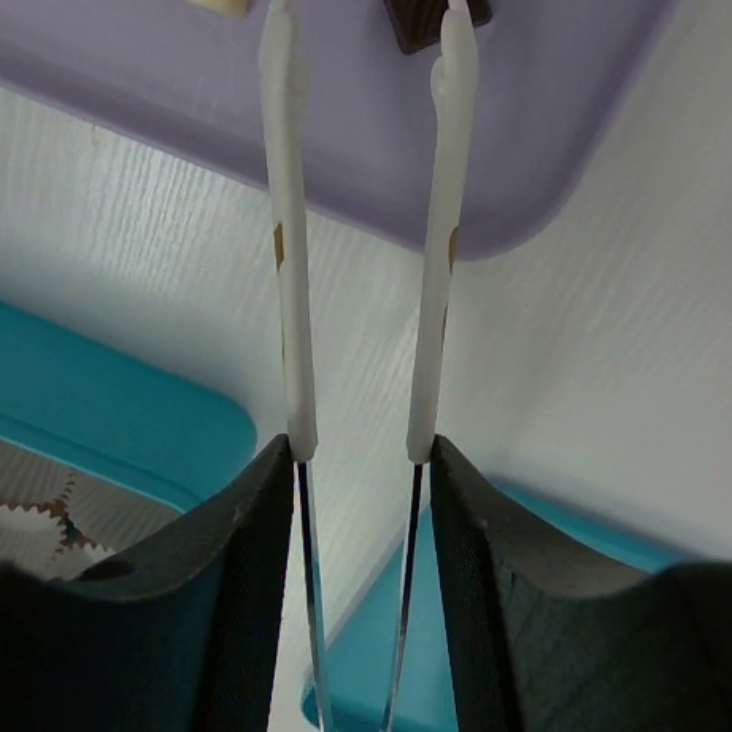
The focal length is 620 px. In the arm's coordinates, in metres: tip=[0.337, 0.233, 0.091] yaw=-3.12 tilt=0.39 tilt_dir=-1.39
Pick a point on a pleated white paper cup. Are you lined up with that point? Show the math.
Pleated white paper cup: pixel (0, 470)
Where the gripper would land: (375, 306)
Offset right in the picture ≈ -0.141 m
Offset up in the picture ≈ -0.059 m
Picture right, in the arm's axes = (cos(yaw), sin(yaw)) = (cos(-3.12), sin(-3.12)) = (-1.000, -0.022)
Picture up, in the arm's axes = (-sin(yaw), cos(yaw)) = (0.022, -1.000)
Move = offset right * picture right + offset up * picture up = -0.141 * (-1.000, -0.022) + (-0.059) * (0.022, -1.000) = (0.140, 0.062) m
Target = tip + move = (0.337, 0.233) + (0.140, 0.062) = (0.477, 0.295) m
Length of the move = sqrt(0.140^2 + 0.062^2) = 0.153 m
Lined up (within 0.02 m)? 0.153 >= 0.02, so no
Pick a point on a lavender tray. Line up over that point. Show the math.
Lavender tray: pixel (156, 69)
Where the gripper would land: (375, 306)
Offset right in the picture ≈ -0.064 m
Offset up in the picture ≈ 0.078 m
Picture right, in the arm's axes = (cos(yaw), sin(yaw)) = (cos(-3.12), sin(-3.12)) = (-1.000, -0.022)
Picture up, in the arm's axes = (-sin(yaw), cos(yaw)) = (0.022, -1.000)
Move = offset right * picture right + offset up * picture up = -0.064 * (-1.000, -0.022) + 0.078 * (0.022, -1.000) = (0.066, -0.077) m
Target = tip + move = (0.337, 0.233) + (0.066, -0.077) = (0.403, 0.156) m
Length of the move = sqrt(0.066^2 + (-0.077)^2) = 0.101 m
Lined up before moving (within 0.02 m)? 0.101 >= 0.02, so no
